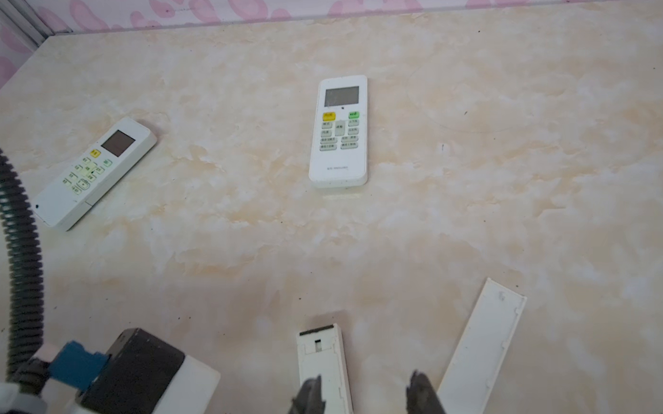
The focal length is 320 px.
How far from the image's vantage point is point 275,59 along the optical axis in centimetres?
42.7

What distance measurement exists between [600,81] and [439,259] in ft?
0.811

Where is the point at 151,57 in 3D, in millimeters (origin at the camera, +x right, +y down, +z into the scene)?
(-255, -200, 491)

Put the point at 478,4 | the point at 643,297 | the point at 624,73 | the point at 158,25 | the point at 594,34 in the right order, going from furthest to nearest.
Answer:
the point at 158,25 > the point at 478,4 > the point at 594,34 > the point at 624,73 > the point at 643,297

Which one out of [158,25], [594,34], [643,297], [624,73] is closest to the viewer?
[643,297]

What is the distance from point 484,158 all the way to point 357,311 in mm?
174

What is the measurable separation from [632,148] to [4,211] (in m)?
0.419

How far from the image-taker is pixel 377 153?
315mm

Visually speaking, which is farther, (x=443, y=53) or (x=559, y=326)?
(x=443, y=53)

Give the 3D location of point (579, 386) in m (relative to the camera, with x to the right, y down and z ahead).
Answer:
(0.159, 0.108, 0.188)

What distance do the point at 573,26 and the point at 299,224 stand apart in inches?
14.65

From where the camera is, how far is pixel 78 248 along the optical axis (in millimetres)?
339

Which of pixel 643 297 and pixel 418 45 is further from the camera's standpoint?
pixel 418 45

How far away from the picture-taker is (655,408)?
0.570ft

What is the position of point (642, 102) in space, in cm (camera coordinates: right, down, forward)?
(29.5, -9.3, 27.8)

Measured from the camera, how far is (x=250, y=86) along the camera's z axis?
41.1 centimetres

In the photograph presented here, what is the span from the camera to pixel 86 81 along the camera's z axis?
1.614ft

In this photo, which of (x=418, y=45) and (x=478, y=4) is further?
(x=478, y=4)

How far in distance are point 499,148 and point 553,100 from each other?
3.18 inches

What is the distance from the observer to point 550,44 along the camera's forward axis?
33.8 cm

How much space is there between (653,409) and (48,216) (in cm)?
51.6

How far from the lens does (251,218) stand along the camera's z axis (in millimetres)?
311

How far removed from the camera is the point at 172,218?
33.2 cm
